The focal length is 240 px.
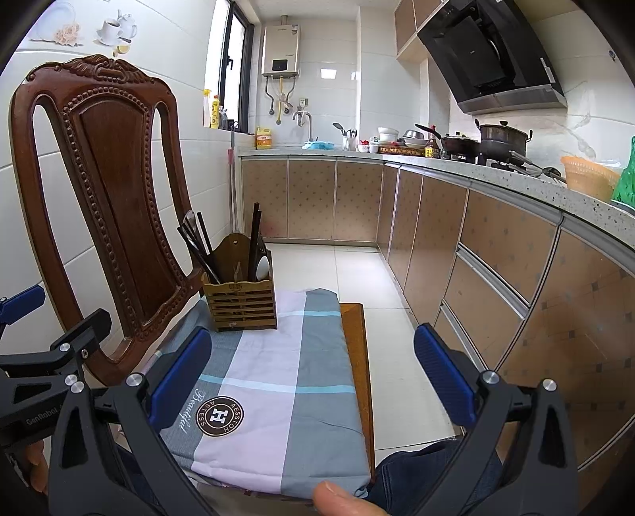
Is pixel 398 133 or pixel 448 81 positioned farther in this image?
pixel 398 133

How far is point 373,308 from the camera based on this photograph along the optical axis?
50.99 inches

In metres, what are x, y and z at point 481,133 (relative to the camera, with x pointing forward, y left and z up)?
(0.824, -0.772, 0.574)

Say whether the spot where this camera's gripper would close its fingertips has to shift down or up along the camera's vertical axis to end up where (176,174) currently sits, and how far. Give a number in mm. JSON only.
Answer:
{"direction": "up", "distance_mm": 228}

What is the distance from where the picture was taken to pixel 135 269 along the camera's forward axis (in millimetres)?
351

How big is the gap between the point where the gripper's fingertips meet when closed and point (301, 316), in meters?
0.43

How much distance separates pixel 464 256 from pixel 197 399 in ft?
2.76

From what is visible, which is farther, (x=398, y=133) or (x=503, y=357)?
(x=398, y=133)

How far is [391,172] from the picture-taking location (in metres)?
1.58

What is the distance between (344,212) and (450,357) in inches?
76.29

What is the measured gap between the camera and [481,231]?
2.014 feet

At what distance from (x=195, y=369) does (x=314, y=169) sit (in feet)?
6.20

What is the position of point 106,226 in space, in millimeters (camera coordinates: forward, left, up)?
(284, 335, 49)

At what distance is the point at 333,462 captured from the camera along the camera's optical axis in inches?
9.43

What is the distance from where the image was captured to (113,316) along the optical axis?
1.925ft

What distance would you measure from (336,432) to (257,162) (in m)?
1.90

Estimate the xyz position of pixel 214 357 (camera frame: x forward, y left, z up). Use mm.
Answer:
(426, 198, -196)

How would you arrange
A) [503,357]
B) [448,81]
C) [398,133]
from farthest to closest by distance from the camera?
[398,133] > [448,81] > [503,357]

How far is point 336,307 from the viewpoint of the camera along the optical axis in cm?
56.8

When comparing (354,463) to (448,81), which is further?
(448,81)

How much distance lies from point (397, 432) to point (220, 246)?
2.585ft

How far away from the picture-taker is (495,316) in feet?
1.72

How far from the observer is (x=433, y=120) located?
1.59 m

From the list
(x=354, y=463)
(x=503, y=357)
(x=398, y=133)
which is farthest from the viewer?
(x=398, y=133)

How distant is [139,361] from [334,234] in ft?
6.04

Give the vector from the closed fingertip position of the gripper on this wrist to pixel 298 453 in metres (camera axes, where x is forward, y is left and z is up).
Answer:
(0.124, 0.023, -0.229)

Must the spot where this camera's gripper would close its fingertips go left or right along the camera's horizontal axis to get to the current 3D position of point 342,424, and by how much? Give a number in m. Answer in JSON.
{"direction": "right", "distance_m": 0.040}
